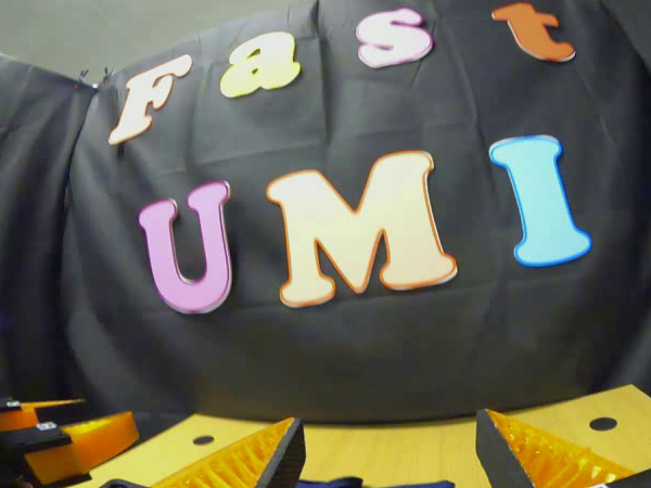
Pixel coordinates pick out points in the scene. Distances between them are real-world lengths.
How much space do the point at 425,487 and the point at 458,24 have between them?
1134 mm

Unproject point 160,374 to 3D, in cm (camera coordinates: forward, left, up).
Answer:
(83.2, 48.3, -39.5)

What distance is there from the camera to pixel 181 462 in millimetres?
554

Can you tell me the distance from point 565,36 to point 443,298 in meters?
0.866

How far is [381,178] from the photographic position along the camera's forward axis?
2.318ft

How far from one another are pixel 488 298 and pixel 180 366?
775mm

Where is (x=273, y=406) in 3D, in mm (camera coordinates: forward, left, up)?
(736, 138, -430)

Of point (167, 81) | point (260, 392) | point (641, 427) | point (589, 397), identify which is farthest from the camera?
point (167, 81)

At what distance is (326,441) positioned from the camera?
0.616 meters

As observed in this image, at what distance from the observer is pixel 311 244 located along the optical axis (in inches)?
28.53

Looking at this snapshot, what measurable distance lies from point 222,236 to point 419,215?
440 millimetres

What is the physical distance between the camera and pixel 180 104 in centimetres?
89.8

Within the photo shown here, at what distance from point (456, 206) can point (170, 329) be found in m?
0.763

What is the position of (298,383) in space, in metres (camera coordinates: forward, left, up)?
(0.715, 0.069, -0.349)

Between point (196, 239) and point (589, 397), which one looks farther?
point (196, 239)

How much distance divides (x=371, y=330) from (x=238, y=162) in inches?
21.34

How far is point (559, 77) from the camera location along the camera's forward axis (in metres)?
0.603

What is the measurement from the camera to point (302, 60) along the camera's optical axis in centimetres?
80.8

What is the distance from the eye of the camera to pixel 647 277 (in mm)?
498

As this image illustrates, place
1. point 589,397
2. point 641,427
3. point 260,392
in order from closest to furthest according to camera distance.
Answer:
point 641,427 → point 589,397 → point 260,392

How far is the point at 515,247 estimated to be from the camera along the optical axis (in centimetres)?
60.5

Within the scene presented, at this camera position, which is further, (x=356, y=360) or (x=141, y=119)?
(x=141, y=119)
